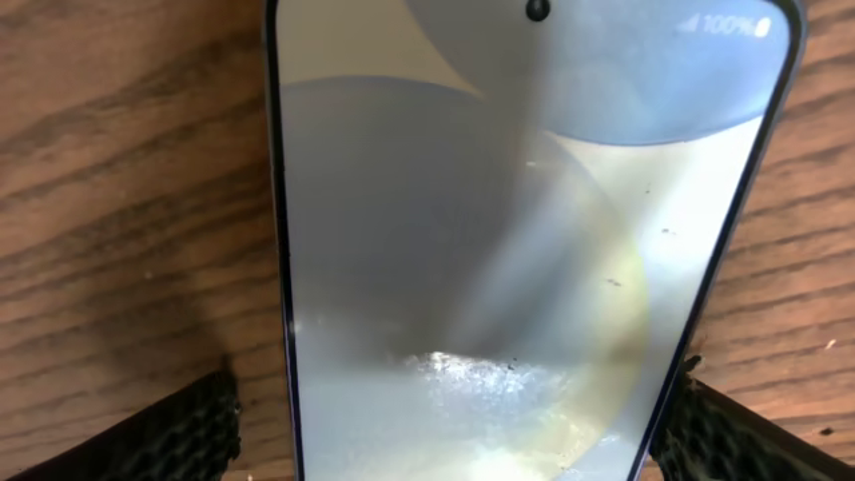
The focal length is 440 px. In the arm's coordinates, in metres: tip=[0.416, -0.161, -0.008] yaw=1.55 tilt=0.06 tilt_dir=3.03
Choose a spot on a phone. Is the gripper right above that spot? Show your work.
Phone: at (517, 139)
Going straight down, the gripper lands at: (424, 394)
Offset right in the image ≈ 0.015 m
Offset up in the image ≈ 0.056 m
Image right, in the arm's axes = (cos(yaw), sin(yaw)) = (cos(1.55), sin(1.55)) = (0.021, 1.000)
Image up, in the arm's axes = (-sin(yaw), cos(yaw)) = (-1.000, 0.021)
Move = offset right · image right + offset up · image up = 0.015 · (0.021, 1.000) + 0.056 · (-1.000, 0.021) = (-0.056, 0.016) m
Target = tip + move = (0.416, -0.161) + (-0.056, 0.016) = (0.360, -0.145) m
Distance to move = √((-0.056)² + 0.016²) = 0.058 m
Lined up (within 0.02 m)? 0.058 ≥ 0.02, so no
